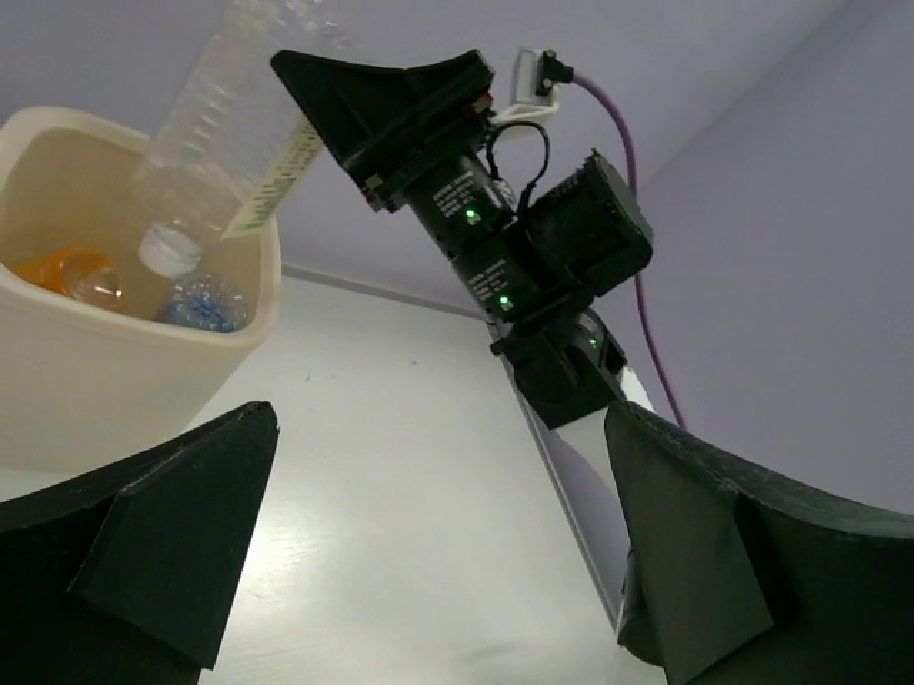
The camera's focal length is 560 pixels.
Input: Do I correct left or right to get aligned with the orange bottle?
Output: left
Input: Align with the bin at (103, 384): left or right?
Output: left
